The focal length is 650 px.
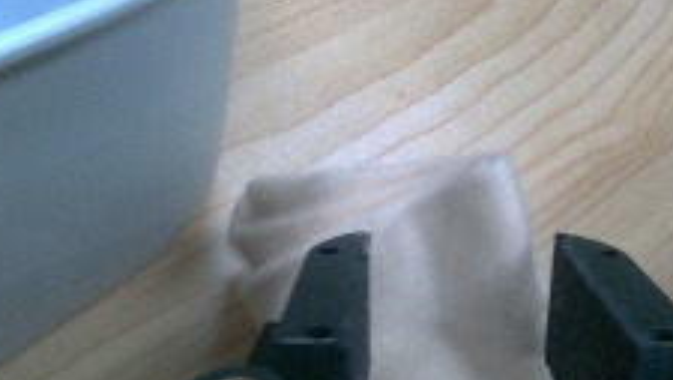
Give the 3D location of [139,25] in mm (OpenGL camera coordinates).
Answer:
(-22, 18, -78)

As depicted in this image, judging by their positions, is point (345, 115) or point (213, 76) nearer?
point (213, 76)

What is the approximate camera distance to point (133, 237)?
4.86 inches

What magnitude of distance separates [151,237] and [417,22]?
0.11 m

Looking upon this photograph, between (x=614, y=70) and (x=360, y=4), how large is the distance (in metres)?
0.08

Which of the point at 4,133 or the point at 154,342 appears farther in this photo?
the point at 154,342

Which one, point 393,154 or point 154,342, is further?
point 393,154

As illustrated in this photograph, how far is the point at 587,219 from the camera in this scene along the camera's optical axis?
0.17 metres

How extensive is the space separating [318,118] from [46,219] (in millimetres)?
87

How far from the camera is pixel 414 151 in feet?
0.56

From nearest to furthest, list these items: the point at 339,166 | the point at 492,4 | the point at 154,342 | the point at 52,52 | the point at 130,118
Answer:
the point at 52,52, the point at 130,118, the point at 154,342, the point at 339,166, the point at 492,4

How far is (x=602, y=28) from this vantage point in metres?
0.22

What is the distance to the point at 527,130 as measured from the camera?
7.25 inches

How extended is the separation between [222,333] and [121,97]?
0.07 metres

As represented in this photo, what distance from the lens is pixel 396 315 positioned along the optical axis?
109 mm

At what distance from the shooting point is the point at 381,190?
0.12 metres

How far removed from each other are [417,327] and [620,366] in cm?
4.2

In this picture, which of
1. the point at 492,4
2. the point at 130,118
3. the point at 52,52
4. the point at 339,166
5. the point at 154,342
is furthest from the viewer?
the point at 492,4

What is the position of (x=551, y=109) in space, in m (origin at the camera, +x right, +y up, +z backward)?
(0.064, 0.024, -0.191)

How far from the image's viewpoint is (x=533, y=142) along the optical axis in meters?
0.18

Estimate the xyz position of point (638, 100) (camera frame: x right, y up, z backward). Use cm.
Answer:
(9.6, 2.9, -20.1)

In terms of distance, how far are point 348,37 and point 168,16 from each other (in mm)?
115

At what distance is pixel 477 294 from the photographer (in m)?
0.10
